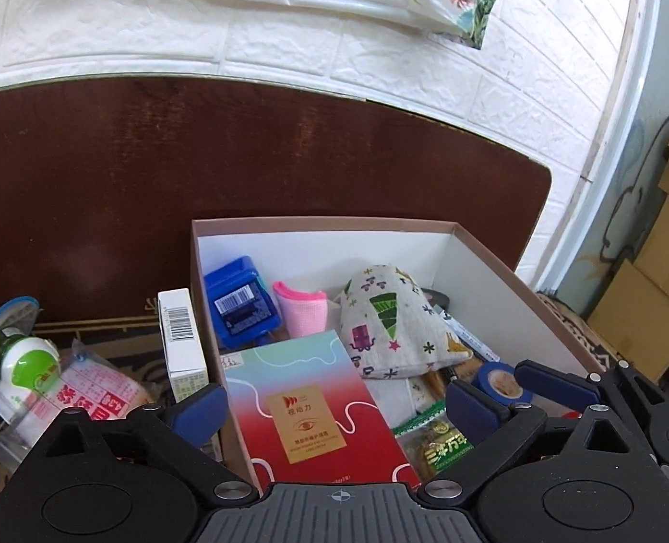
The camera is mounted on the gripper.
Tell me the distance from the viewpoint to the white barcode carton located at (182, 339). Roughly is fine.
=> Approx. 7 inches.
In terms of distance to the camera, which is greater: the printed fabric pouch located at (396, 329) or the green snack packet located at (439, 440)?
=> The printed fabric pouch.
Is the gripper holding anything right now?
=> No, nothing appears to be held between the gripper's fingers.
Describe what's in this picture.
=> An open box of assorted household items sits in front of a dark brown panel and a white brick-pattern wall, with black gripper parts in the foreground.
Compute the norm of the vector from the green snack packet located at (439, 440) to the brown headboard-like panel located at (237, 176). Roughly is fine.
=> Approx. 10 inches.
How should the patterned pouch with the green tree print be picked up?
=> Gently pinch the fabric
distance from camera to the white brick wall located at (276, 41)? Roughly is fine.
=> Approx. 10 inches.
